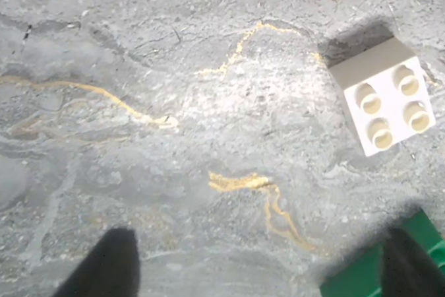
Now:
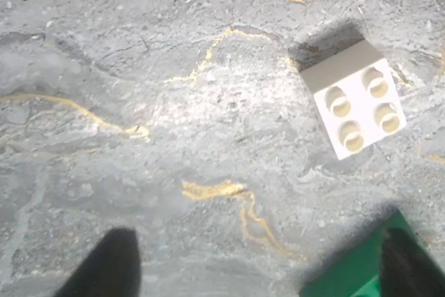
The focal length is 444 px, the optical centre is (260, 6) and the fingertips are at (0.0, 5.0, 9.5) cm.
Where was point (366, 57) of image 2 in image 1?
[397, 55]
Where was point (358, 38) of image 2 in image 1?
[388, 36]
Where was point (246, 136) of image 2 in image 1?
[273, 130]
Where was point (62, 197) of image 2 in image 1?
[92, 183]
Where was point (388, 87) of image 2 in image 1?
[419, 85]
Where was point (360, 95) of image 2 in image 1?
[390, 92]
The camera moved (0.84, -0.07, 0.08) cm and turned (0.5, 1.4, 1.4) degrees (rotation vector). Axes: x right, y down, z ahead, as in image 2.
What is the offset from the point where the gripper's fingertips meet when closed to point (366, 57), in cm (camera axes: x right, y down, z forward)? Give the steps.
In image 1: (397, 55)
Lens distortion: small
Without the rotation = (397, 55) rotated by (-0.5, -1.4, -1.4) degrees = (387, 55)
Disparity in x = 387 − 366 = 21 px
Pixels from centre = 387 − 260 = 127 px
Depth = (focal length × move right − pixels from centre × move ahead) ÷ disparity = (444 × 0.84 − 127 × 0.08) ÷ 21 = (372.96 − 10.16) ÷ 21 = 362.8 ÷ 21 = 17.3 cm
Right of the camera = (x − centre x) × depth ÷ focal length = (366 − 260) × 17.3 ÷ 444 = 4.1 cm
Down from the camera = (y − centre y) × depth ÷ focal length = (57 − 6) × 17.3 ÷ 444 = 2.0 cm
From the fingertips = (right, down, depth) − fingertips = (4.1, 2.0, 17.3) − (0.0, 5.0, 9.5) = (4.1, -3.0, 7.8) cm
Is that point where the fingertips would close? no
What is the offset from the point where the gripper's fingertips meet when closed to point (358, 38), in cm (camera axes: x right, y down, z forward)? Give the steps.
In image 1: (388, 36)
Lens distortion: small
Without the rotation = (388, 36) rotated by (-0.5, -1.4, -1.4) degrees = (377, 37)
Disparity in x = 377 − 358 = 19 px
Pixels from centre = 377 − 260 = 117 px
Depth = (focal length × move right − pixels from centre × move ahead) ÷ disparity = (444 × 0.84 − 117 × 0.08) ÷ 19 = (372.96 − 9.36) ÷ 19 = 363.6 ÷ 19 = 19.1 cm
Right of the camera = (x − centre x) × depth ÷ focal length = (358 − 260) × 19.1 ÷ 444 = 4.2 cm
Down from the camera = (y − centre y) × depth ÷ focal length = (38 − 6) × 19.1 ÷ 444 = 1.4 cm
From the fingertips = (right, down, depth) − fingertips = (4.2, 1.4, 19.1) − (0.0, 5.0, 9.5) = (4.2, -3.6, 9.6) cm
Is that point where the fingertips would close? no
